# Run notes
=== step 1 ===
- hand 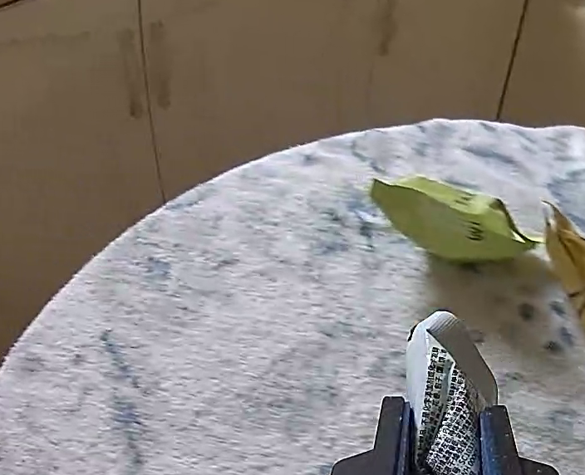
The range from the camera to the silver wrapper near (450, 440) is 0.108 meters.
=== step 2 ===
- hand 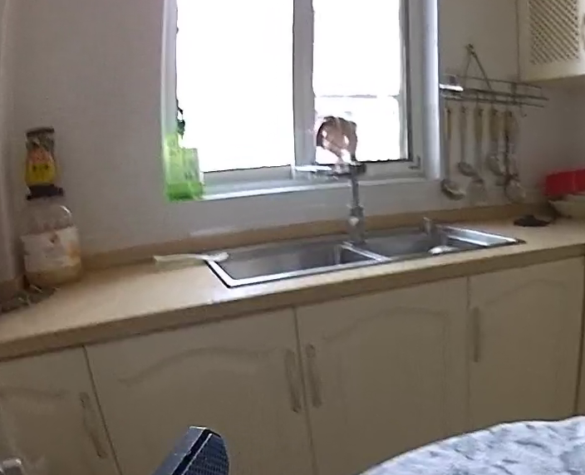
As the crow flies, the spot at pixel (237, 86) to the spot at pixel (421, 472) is 1.437 meters.
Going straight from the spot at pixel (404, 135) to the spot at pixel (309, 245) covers 0.688 meters.
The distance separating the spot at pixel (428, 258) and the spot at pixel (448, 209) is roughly 0.624 meters.
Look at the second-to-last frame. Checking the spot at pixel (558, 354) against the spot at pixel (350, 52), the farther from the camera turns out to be the spot at pixel (350, 52).
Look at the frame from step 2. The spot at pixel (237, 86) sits 1.658 meters from the camera.
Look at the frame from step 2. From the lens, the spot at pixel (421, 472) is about 0.442 meters away.
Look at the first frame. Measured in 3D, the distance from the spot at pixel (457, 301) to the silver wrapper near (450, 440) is 0.121 meters.
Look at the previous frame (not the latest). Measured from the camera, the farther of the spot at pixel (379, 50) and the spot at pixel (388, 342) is the spot at pixel (379, 50).
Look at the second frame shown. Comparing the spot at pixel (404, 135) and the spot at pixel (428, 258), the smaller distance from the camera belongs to the spot at pixel (428, 258).
